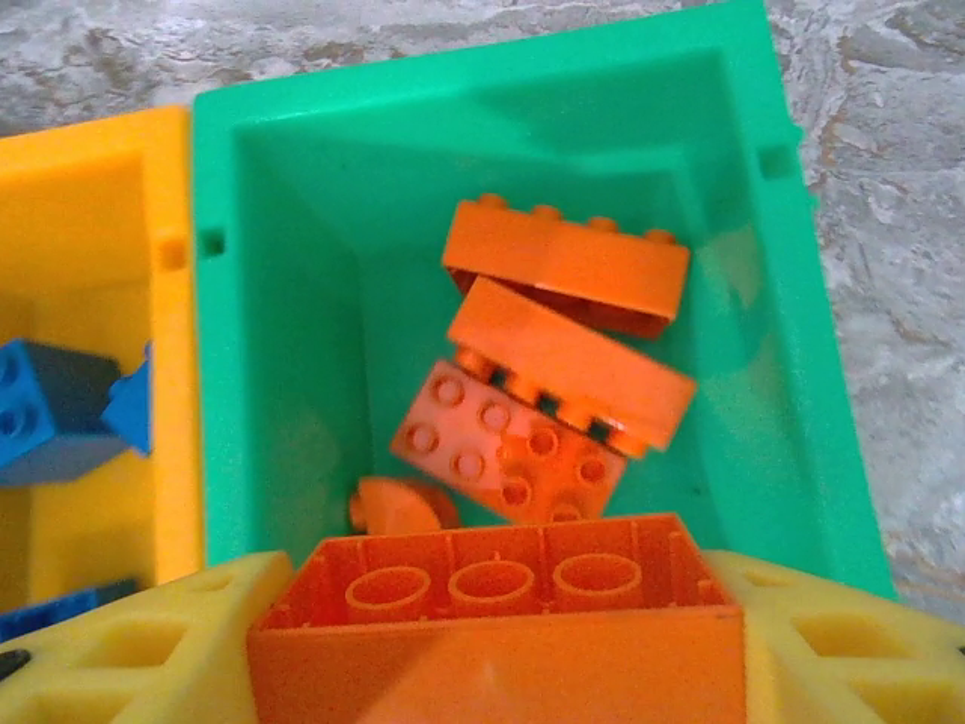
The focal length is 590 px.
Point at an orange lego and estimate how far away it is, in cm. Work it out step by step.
Pixel: (611, 279)
Opposite edges: (448, 238), (682, 290)
Size in the image = √((682 - 448)² + (290 - 238)²) = 240 px
True size ≈ 6.3 cm
Depth = focal length · true size / size in the image = 590 · 6.3 / 240 = 15.5 cm
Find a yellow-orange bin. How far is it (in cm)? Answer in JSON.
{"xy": [95, 214], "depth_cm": 15.0}
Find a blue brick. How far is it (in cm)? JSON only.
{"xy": [55, 438], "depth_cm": 16.2}
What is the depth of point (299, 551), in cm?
12.6
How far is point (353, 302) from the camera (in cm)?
18.6
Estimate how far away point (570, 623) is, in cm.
6.3
